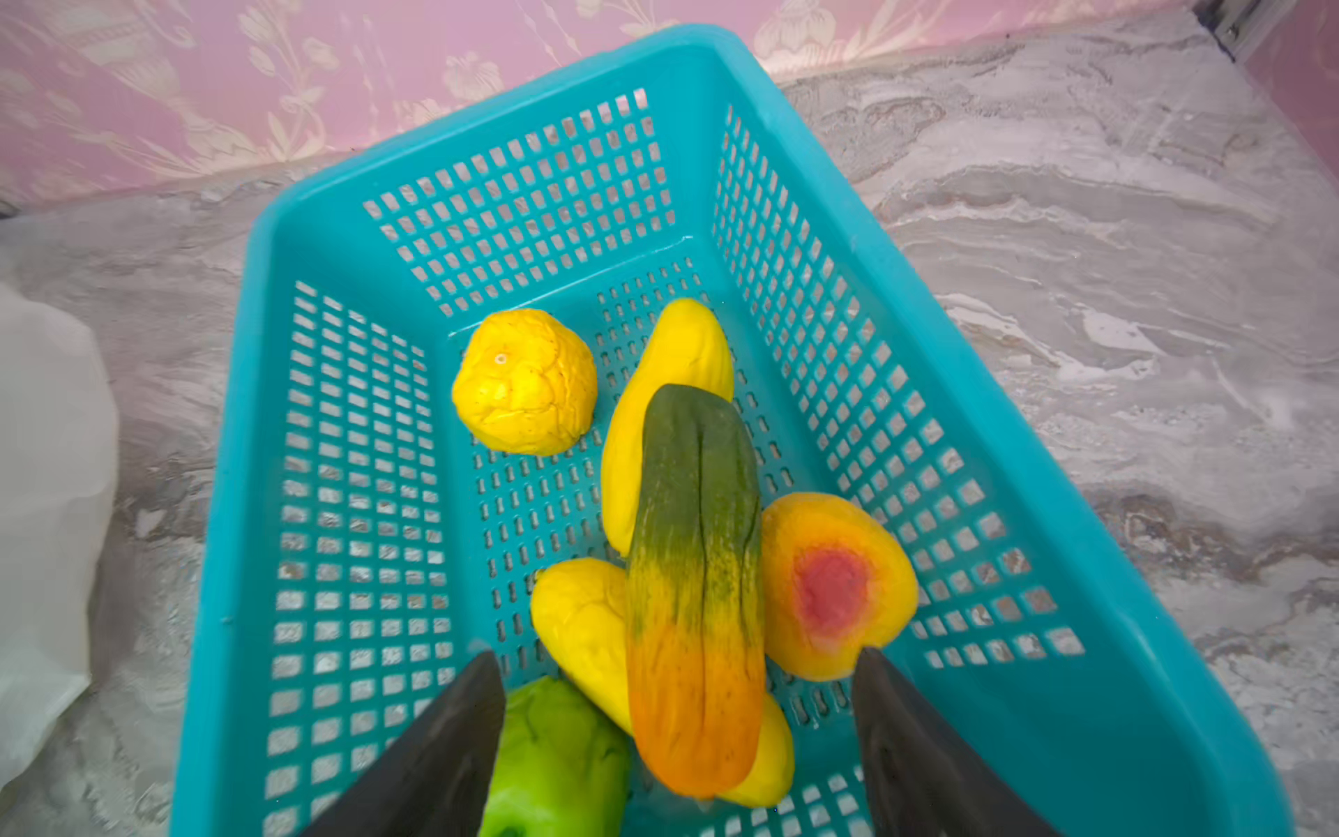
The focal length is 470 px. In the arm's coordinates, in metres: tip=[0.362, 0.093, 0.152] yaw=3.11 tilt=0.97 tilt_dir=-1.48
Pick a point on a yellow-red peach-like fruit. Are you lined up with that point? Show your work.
Yellow-red peach-like fruit: pixel (833, 579)
Going straight down, the gripper lands at: (705, 683)
Gap right in the image ≈ 0.047 m
Gap up in the image ≈ 0.034 m
Image right, in the arm's axes = (cos(yaw), sin(yaw)) = (cos(3.11), sin(3.11)) = (-1.000, 0.032)
Image up, in the arm's axes = (-sin(yaw), cos(yaw)) = (-0.032, -1.000)
Move = gap right × image right + gap up × image up = 0.047 × (-1.000, 0.032) + 0.034 × (-0.032, -1.000) = (-0.048, -0.032) m
Goal = tip + move = (0.362, 0.093) + (-0.048, -0.032) = (0.314, 0.061) m
Length of the move = √((-0.048)² + (-0.032)²) = 0.058 m
Lined up (within 0.02 m)? 0.058 ≥ 0.02, so no
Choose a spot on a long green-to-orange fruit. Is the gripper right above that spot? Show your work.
Long green-to-orange fruit: pixel (692, 579)
Going straight down, the gripper lands at: (705, 683)
Gap right in the image ≈ -0.003 m
Gap up in the image ≈ 0.029 m
Image right, in the arm's axes = (cos(yaw), sin(yaw)) = (cos(3.11), sin(3.11)) = (-1.000, 0.032)
Image up, in the arm's axes = (-sin(yaw), cos(yaw)) = (-0.032, -1.000)
Move = gap right × image right + gap up × image up = -0.003 × (-1.000, 0.032) + 0.029 × (-0.032, -1.000) = (0.002, -0.029) m
Goal = tip + move = (0.362, 0.093) + (0.002, -0.029) = (0.364, 0.064) m
Length of the move = √(0.002² + (-0.029)²) = 0.029 m
Lined up (within 0.02 m)? 0.029 ≥ 0.02, so no
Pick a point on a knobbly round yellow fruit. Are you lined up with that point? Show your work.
Knobbly round yellow fruit: pixel (525, 379)
Going straight down, the gripper lands at: (705, 683)
Gap right in the image ≈ -0.089 m
Gap up in the image ≈ 0.124 m
Image right, in the arm's axes = (cos(yaw), sin(yaw)) = (cos(3.11), sin(3.11)) = (-1.000, 0.032)
Image up, in the arm's axes = (-sin(yaw), cos(yaw)) = (-0.032, -1.000)
Move = gap right × image right + gap up × image up = -0.089 × (-1.000, 0.032) + 0.124 × (-0.032, -1.000) = (0.085, -0.127) m
Goal = tip + move = (0.362, 0.093) + (0.085, -0.127) = (0.447, -0.034) m
Length of the move = √(0.085² + (-0.127)²) = 0.153 m
Lined up (within 0.02 m)? 0.153 ≥ 0.02, so no
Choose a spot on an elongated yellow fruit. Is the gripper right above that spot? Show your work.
Elongated yellow fruit: pixel (674, 356)
Going straight down, the gripper lands at: (705, 683)
Gap right in the image ≈ -0.015 m
Gap up in the image ≈ 0.139 m
Image right, in the arm's axes = (cos(yaw), sin(yaw)) = (cos(3.11), sin(3.11)) = (-1.000, 0.032)
Image up, in the arm's axes = (-sin(yaw), cos(yaw)) = (-0.032, -1.000)
Move = gap right × image right + gap up × image up = -0.015 × (-1.000, 0.032) + 0.139 × (-0.032, -1.000) = (0.011, -0.139) m
Goal = tip + move = (0.362, 0.093) + (0.011, -0.139) = (0.373, -0.046) m
Length of the move = √(0.011² + (-0.139)²) = 0.139 m
Lined up (within 0.02 m)? 0.139 ≥ 0.02, so no
